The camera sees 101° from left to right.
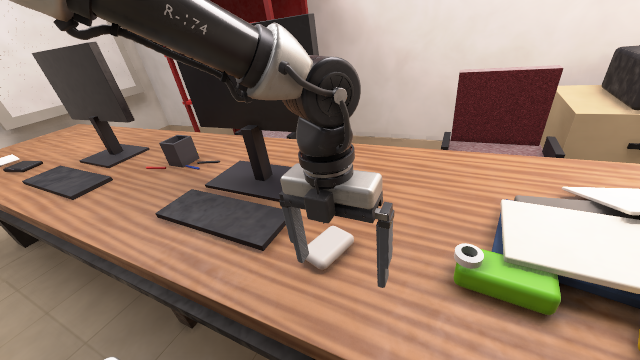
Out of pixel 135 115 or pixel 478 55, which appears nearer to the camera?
pixel 478 55

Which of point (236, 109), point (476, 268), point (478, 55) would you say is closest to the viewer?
point (476, 268)

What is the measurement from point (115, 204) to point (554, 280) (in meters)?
1.45

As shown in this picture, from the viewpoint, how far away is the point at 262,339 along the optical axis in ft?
2.02

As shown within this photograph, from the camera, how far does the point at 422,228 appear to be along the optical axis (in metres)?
0.77

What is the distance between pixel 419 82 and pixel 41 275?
330.4 cm

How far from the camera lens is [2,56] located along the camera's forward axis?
2598 mm

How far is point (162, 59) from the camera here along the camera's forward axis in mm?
3671

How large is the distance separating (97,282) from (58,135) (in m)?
1.40

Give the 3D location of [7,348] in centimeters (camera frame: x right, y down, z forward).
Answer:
(-168.0, 90.6, 143.7)

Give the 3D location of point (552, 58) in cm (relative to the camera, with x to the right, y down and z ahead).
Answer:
(168.6, -88.1, 193.8)

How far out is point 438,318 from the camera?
54.6 cm

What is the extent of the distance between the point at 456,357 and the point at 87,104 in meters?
1.99

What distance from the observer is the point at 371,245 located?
2.430 feet

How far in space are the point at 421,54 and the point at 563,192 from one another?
1.84 metres

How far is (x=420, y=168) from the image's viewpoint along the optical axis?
105.9cm

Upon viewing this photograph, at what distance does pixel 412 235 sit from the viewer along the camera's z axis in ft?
2.47

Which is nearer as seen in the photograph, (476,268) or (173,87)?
(476,268)

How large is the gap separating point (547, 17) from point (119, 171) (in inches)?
113.38

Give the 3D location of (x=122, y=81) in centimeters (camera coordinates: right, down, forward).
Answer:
(-261.2, -130.3, 353.5)

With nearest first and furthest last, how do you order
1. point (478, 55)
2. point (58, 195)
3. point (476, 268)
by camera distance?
point (476, 268), point (58, 195), point (478, 55)

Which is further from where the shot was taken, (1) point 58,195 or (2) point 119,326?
(2) point 119,326

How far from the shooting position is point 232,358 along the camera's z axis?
1.25 m
